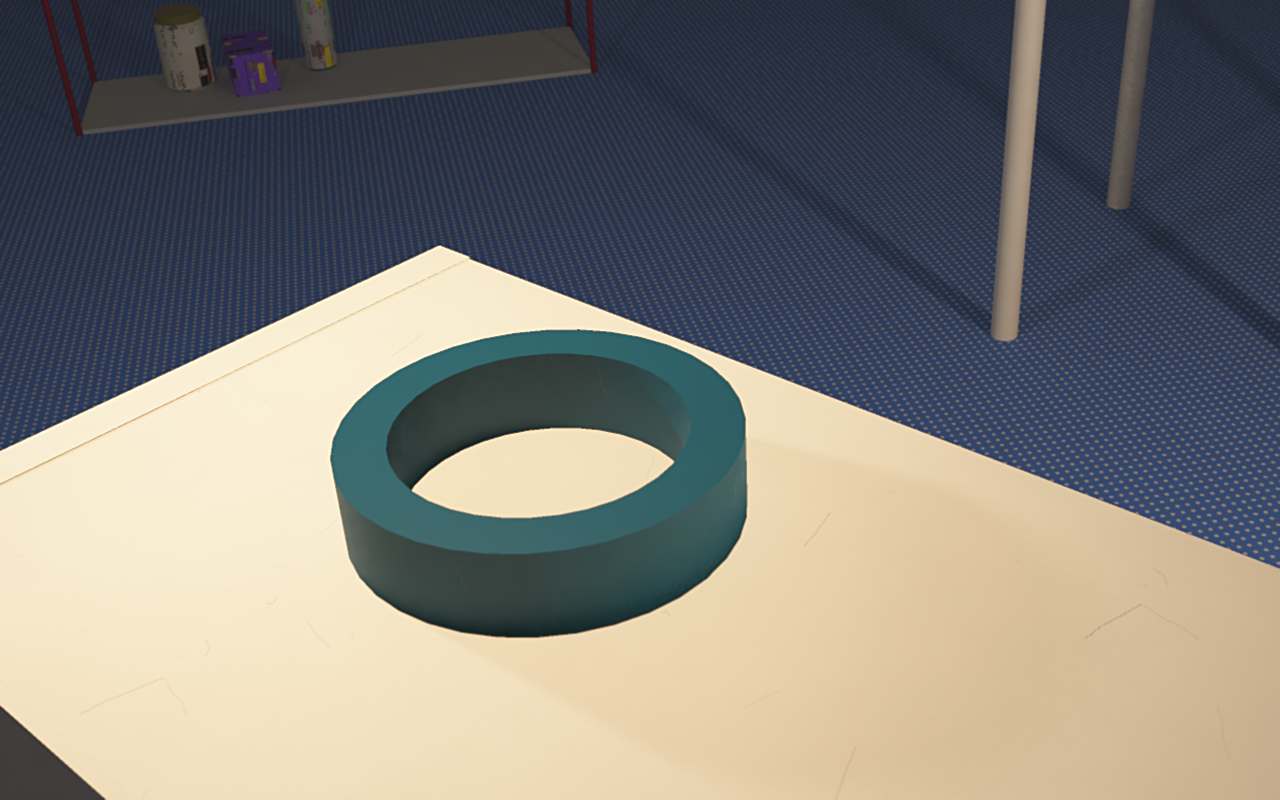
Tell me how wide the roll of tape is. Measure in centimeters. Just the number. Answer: 9.7
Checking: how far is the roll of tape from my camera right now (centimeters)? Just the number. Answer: 33.1
